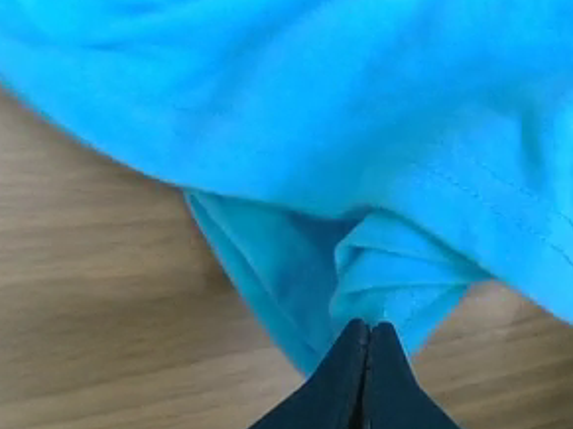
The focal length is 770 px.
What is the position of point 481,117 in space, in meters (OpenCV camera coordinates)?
(0.044, -0.022, 0.169)

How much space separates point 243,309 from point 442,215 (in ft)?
0.211

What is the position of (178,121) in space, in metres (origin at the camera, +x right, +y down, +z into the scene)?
(-0.024, -0.021, 0.180)

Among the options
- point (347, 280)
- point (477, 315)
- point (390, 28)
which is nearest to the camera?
point (347, 280)

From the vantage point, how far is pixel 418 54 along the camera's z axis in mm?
184

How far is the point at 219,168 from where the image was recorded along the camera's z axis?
179 mm

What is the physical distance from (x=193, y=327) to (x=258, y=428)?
10.6 centimetres

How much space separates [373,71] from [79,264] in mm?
83

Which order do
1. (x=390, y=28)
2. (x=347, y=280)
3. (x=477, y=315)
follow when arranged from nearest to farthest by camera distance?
(x=347, y=280) → (x=390, y=28) → (x=477, y=315)

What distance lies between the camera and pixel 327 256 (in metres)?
0.184

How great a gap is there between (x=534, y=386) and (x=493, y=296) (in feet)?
0.108

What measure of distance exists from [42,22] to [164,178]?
42mm

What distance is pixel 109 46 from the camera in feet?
0.597

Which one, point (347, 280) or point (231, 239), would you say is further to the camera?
point (231, 239)

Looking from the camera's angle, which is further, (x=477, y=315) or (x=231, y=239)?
(x=477, y=315)

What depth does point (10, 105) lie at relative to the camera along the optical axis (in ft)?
0.600

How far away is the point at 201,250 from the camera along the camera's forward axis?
196mm

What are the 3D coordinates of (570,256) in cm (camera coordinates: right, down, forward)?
(6.2, 0.9, 16.1)

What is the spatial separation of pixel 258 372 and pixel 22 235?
2.61 inches

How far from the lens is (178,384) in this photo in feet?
0.651

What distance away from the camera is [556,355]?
222 mm

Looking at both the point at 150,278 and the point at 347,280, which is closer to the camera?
the point at 347,280

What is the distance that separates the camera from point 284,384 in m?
0.205
